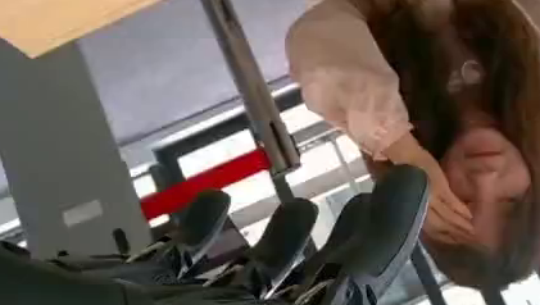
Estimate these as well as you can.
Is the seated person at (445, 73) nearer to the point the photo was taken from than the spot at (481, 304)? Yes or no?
Yes.
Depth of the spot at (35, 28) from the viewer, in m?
0.61
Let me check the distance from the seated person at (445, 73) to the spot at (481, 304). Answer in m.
3.05
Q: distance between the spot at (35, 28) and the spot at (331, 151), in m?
3.32
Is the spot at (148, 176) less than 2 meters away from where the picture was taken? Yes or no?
No.
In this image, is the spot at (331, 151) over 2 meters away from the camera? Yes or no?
Yes.
